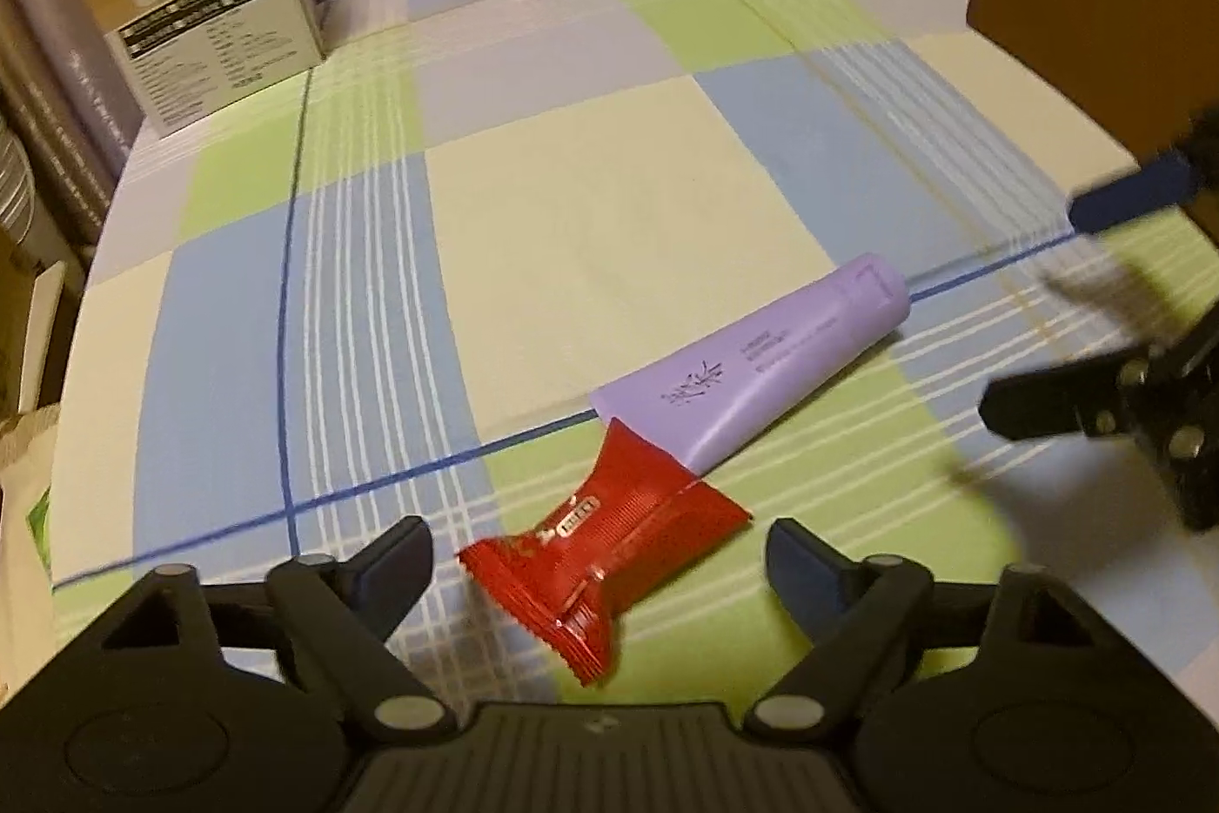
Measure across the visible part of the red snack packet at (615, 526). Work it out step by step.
True span ≈ 6.1 cm
Opposite edges: (522, 626), (676, 462)
Span in the image = √((676 − 522)² + (626 − 462)²) = 225 px
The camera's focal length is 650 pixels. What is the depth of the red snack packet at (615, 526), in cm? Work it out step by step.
Depth = focal length × true span / span in the image = 650 × 6.1 / 225 = 17.6 cm
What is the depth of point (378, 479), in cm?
20.7
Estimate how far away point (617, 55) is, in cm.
33.7
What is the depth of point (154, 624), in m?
0.074
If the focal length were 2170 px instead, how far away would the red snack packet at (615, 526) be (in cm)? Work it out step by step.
Depth = focal length × true span / span in the image = 2170 × 6.1 / 225 = 58.8 cm
